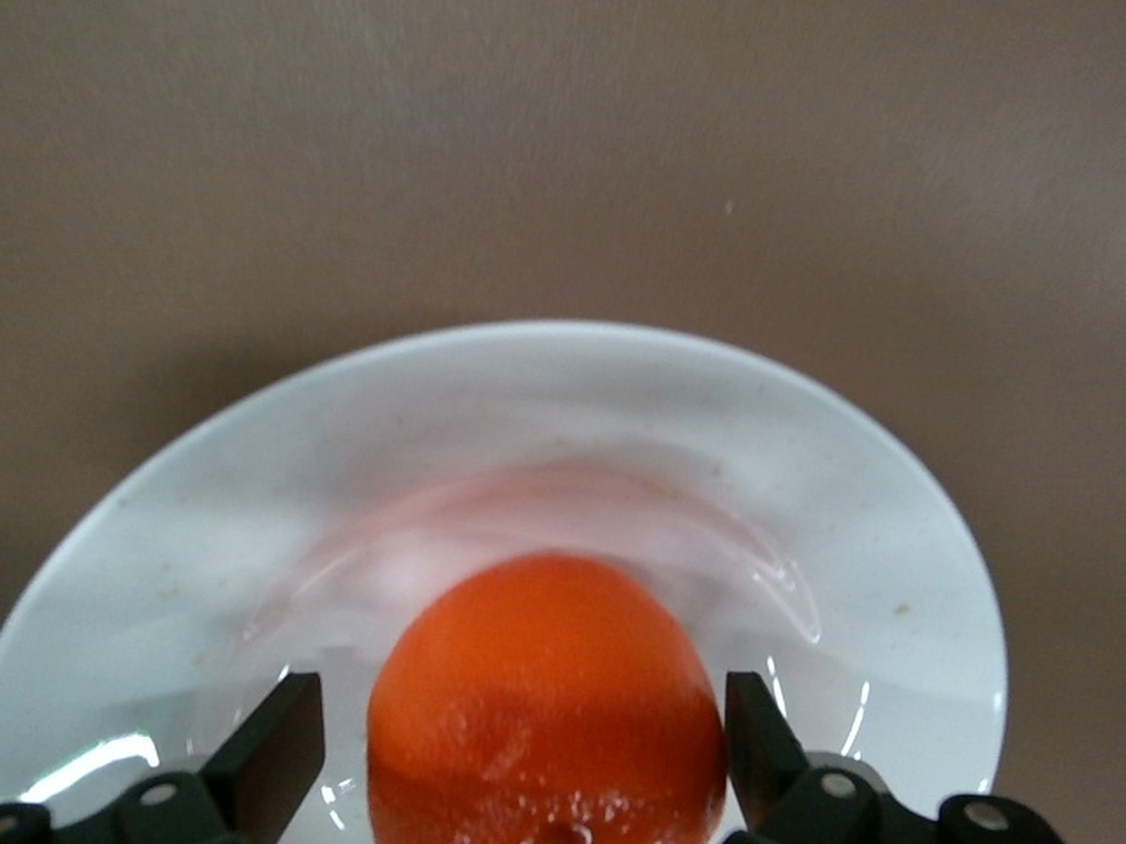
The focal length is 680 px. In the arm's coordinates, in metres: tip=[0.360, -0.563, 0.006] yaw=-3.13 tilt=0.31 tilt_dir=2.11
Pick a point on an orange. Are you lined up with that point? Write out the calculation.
Orange: at (541, 711)
Going straight down, the gripper lands at: (521, 658)
Error right in the image ~ 0.000 m
Error up in the image ~ 0.028 m (as if seen from straight overhead; perspective puts the point's pixel below the landing spot)
Image right, in the arm's axes = (cos(yaw), sin(yaw)) = (cos(-3.13), sin(-3.13)) = (-1.000, -0.012)
Image up, in the arm's axes = (-sin(yaw), cos(yaw)) = (0.012, -1.000)
Move = error right * image right + error up * image up = 0.000 * (-1.000, -0.012) + 0.028 * (0.012, -1.000) = (0.000, -0.028) m
New position = tip + move = (0.360, -0.563) + (0.000, -0.028) = (0.360, -0.591) m
Length of the move = sqrt(0.000**2 + (-0.028)**2) = 0.028 m
Lined up (within 0.02 m)? 0.028 >= 0.02, so no
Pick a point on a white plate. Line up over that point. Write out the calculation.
White plate: at (287, 535)
Going straight down, the gripper lands at: (521, 658)
Error right in the image ~ -0.046 m
Error up in the image ~ 0.050 m
Image right, in the arm's axes = (cos(yaw), sin(yaw)) = (cos(-3.13), sin(-3.13)) = (-1.000, -0.012)
Image up, in the arm's axes = (-sin(yaw), cos(yaw)) = (0.012, -1.000)
Move = error right * image right + error up * image up = -0.046 * (-1.000, -0.012) + 0.050 * (0.012, -1.000) = (0.047, -0.049) m
New position = tip + move = (0.360, -0.563) + (0.047, -0.049) = (0.407, -0.612) m
Length of the move = sqrt(0.047**2 + (-0.049)**2) = 0.068 m
Lined up to begin with (within 0.02 m)? 0.068 >= 0.02, so no
